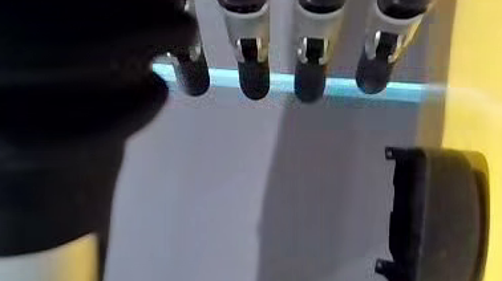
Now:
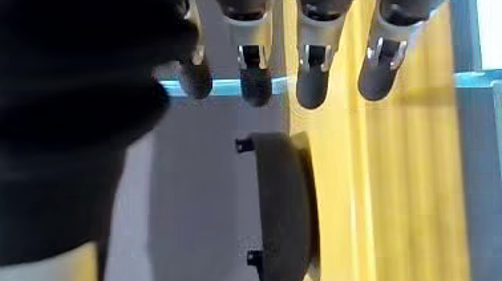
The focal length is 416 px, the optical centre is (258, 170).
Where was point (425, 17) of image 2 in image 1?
on the gripper
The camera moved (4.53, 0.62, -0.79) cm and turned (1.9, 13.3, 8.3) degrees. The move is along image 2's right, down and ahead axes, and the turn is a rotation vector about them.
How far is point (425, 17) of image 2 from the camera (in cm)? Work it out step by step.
Match in image 1: it moves with the camera, so can't triangulate
Estimated depth ≈ 12.0 cm
